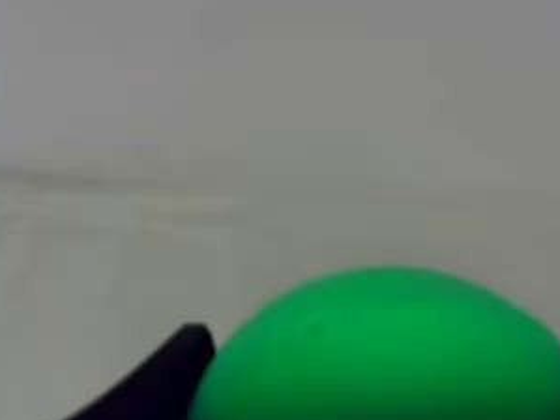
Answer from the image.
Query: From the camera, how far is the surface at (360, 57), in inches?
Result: Around 17.3 inches
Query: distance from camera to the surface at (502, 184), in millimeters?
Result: Around 494 millimeters
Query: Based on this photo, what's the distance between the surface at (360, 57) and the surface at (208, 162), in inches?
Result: Around 5.5 inches
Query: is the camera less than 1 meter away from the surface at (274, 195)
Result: Yes
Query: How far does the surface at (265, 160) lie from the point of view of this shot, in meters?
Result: Around 0.510 meters
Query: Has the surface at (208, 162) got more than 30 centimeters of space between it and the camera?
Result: Yes
